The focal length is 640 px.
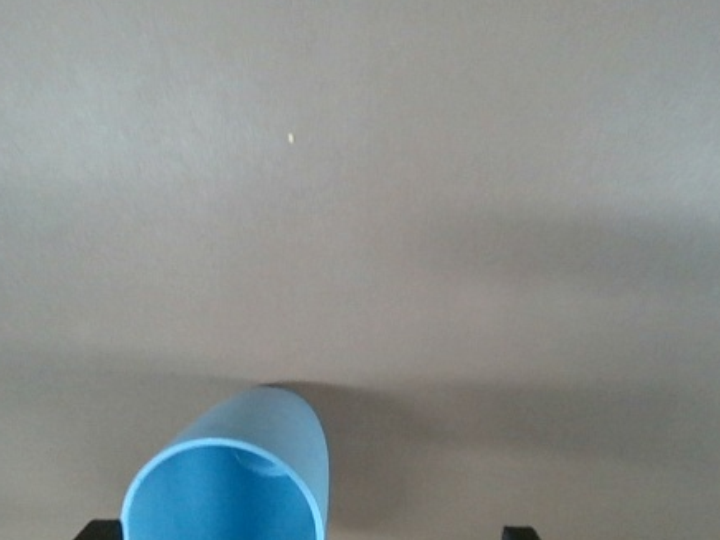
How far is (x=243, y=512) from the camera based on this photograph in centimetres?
31.1

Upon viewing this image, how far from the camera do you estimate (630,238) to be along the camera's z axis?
31.7 centimetres

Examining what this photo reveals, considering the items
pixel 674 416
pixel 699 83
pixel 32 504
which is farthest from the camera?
pixel 32 504

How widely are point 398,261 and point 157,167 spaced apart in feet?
0.424

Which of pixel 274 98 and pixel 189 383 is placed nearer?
pixel 274 98

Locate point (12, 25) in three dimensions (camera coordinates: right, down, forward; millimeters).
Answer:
(-169, -118, 317)

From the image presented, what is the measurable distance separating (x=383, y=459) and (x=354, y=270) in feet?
0.340

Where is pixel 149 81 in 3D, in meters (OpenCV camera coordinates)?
(-0.103, -0.091, 0.317)

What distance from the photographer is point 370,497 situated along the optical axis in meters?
0.341

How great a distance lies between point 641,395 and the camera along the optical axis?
32.7cm

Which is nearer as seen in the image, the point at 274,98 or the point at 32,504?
the point at 274,98

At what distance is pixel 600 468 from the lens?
0.333 m

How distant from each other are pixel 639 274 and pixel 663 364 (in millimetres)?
48

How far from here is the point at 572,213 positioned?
1.040 feet

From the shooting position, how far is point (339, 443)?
33.7cm

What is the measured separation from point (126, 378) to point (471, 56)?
24.0 centimetres

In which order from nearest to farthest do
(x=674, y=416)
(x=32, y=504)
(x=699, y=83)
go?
(x=699, y=83) → (x=674, y=416) → (x=32, y=504)

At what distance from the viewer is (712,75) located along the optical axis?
306mm

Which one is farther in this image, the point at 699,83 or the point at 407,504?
the point at 407,504

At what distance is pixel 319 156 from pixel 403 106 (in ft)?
0.154

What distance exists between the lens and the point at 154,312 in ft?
1.090

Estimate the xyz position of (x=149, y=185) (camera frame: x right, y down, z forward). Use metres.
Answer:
(-0.106, -0.042, 0.324)

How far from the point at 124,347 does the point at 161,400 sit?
1.34 inches
